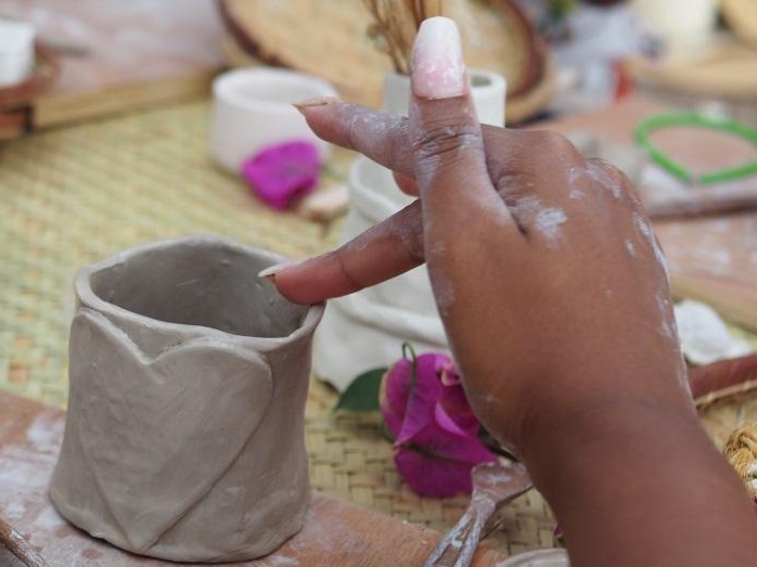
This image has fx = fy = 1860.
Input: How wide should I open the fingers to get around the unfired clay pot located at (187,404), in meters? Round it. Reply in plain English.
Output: Around 0.07 m, I'd say.
